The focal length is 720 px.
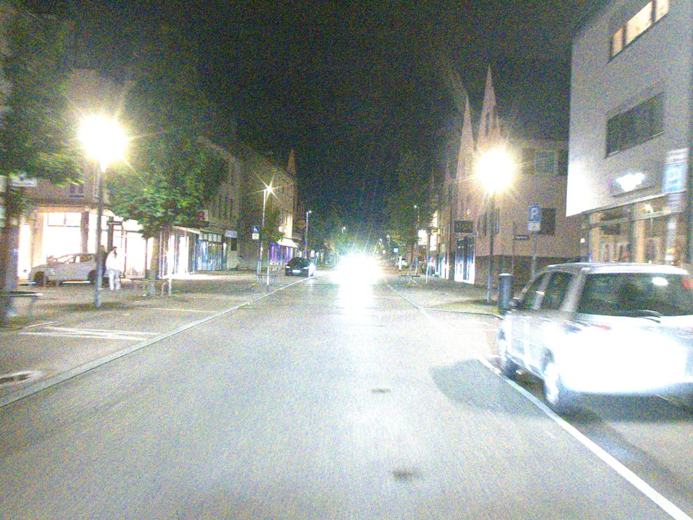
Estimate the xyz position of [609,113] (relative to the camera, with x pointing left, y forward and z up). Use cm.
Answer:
(-797, 2146, 422)

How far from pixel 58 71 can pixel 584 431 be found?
12.7 meters

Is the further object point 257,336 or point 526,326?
point 257,336

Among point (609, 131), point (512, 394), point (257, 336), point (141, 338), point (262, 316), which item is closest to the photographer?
point (512, 394)

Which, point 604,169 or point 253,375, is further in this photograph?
point 604,169

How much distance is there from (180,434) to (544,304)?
4.41 m

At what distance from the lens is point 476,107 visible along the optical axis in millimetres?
47707

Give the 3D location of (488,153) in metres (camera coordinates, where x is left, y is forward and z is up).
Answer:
(-8.16, 40.91, 5.80)

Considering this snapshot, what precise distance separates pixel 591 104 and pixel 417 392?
17557 millimetres

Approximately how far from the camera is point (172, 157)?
2378cm

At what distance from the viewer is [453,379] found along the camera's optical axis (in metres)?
9.47

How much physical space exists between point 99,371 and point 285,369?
250 cm

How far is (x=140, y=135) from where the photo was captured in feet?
78.3

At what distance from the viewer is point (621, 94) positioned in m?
20.6

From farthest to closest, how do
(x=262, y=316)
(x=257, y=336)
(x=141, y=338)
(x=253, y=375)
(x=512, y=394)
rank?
(x=262, y=316)
(x=257, y=336)
(x=141, y=338)
(x=253, y=375)
(x=512, y=394)

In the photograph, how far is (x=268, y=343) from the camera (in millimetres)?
13319

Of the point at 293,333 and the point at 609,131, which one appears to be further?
the point at 609,131

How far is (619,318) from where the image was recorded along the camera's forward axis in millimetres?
6972

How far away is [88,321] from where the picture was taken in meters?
16.3

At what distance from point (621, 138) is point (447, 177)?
39.1m

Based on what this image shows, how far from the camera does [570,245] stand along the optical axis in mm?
36298

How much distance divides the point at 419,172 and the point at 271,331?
27168mm

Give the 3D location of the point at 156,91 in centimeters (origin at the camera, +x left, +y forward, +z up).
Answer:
(654, 2500, 554)
